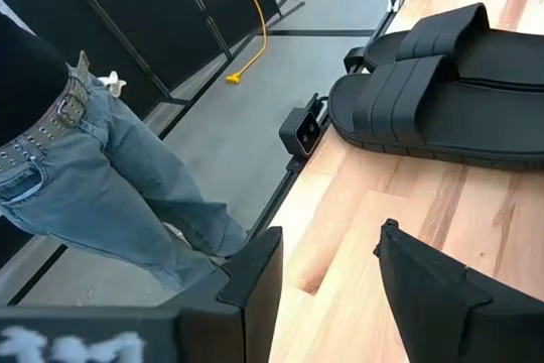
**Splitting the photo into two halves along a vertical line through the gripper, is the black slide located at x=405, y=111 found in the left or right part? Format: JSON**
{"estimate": "right"}

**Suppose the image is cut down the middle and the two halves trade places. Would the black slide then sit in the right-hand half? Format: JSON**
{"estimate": "no"}

